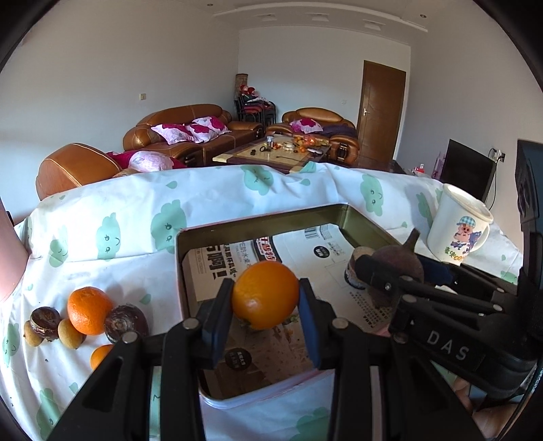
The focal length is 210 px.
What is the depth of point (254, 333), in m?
0.15
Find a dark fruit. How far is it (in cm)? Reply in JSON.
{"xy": [123, 319], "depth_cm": 12.3}
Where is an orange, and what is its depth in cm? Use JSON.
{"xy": [266, 291], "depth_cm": 10.1}
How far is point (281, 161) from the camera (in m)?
1.52
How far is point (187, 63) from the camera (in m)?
2.28
